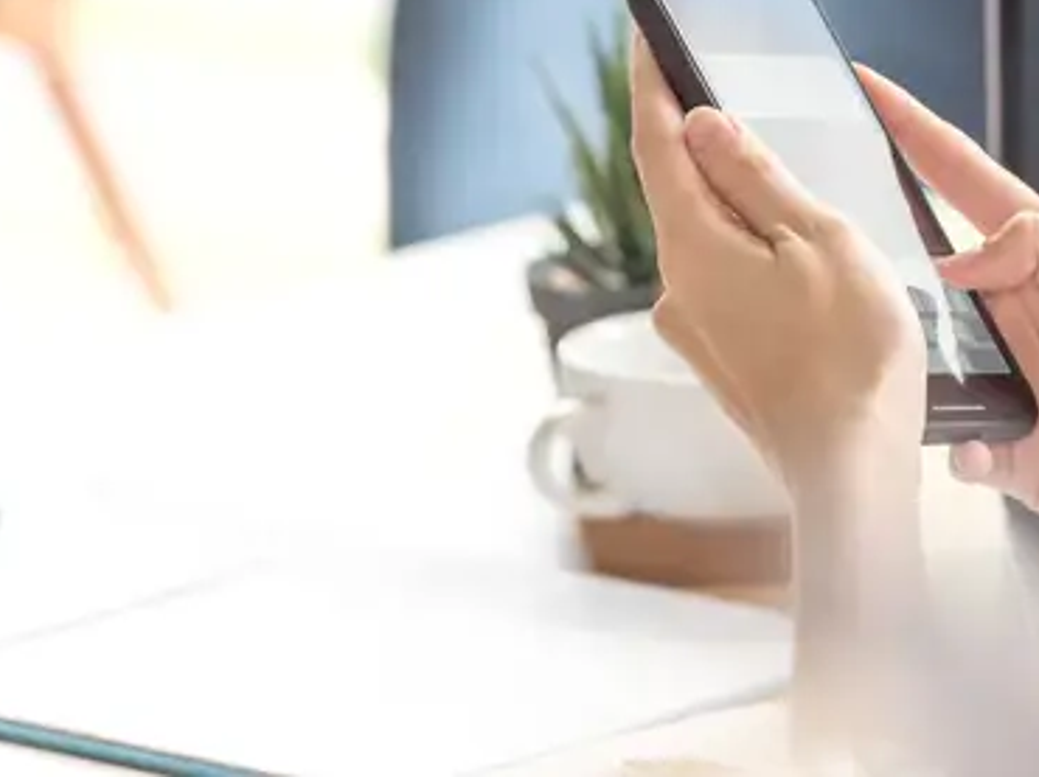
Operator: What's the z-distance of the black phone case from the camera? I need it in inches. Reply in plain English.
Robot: Relative to the camera, the black phone case sits at a depth of 35.0 inches.
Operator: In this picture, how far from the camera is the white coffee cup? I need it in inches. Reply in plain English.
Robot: The white coffee cup has a depth from the camera of 37.2 inches.
